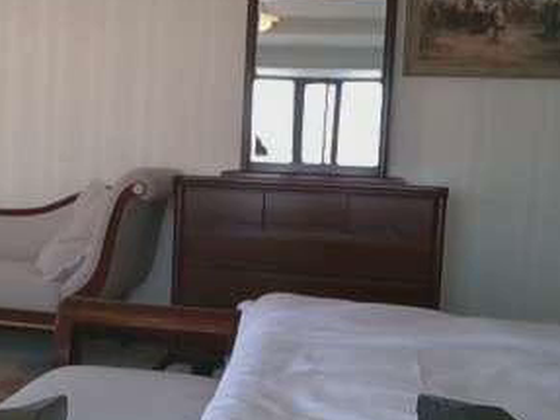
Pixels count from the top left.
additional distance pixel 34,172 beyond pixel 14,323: 0.6 m
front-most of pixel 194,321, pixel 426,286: pixel 194,321
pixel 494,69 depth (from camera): 3.6 m
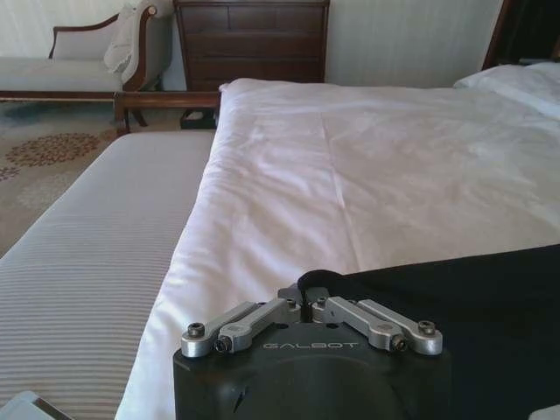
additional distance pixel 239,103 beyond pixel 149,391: 0.9 m
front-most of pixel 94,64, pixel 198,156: pixel 198,156
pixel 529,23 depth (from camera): 2.8 m
